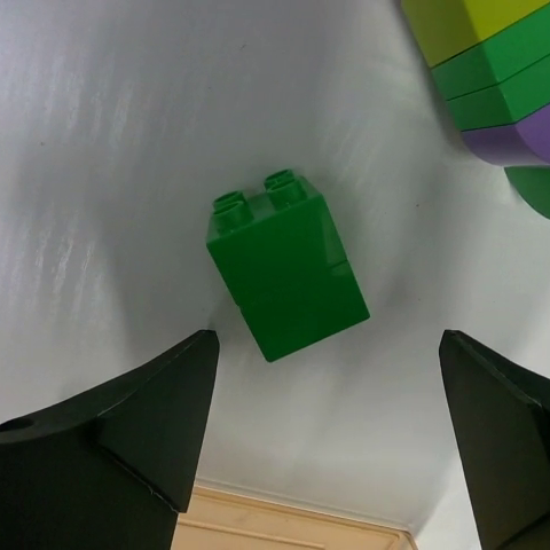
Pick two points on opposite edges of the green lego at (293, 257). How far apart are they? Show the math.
Physical span ~ 3.1 cm
Edges: (227, 287), (338, 238)
Span in pixels = sqrt((338 - 227)**2 + (287 - 238)**2) = 121 px
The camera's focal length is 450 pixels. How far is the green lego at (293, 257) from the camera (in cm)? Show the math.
Depth = focal length * physical span / span in pixels = 450 * 3.1 / 121 = 11.5 cm
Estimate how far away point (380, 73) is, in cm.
13.3
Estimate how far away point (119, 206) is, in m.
0.131
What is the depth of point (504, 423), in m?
0.096
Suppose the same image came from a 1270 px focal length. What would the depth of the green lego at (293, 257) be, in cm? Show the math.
Depth = focal length * physical span / span in pixels = 1270 * 3.1 / 121 = 32.5 cm
